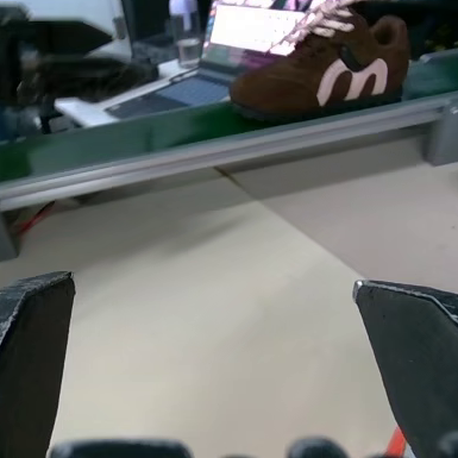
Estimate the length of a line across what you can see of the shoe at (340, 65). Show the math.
Physical span ≈ 14.1 cm
Edge pixels: (270, 120), (400, 20)
Apparent span = sqrt((400 - 270)^2 + (120 - 20)^2) = 164 px
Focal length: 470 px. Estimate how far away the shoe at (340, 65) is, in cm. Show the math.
Distance from the camera = focal length * physical span / apparent span = 470 * 14.1 / 164 = 40.4 cm
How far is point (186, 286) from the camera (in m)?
0.372
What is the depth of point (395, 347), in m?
0.089
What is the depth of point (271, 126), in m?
0.423
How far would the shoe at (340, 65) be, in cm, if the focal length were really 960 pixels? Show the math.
Distance from the camera = focal length * physical span / apparent span = 960 * 14.1 / 164 = 82.5 cm
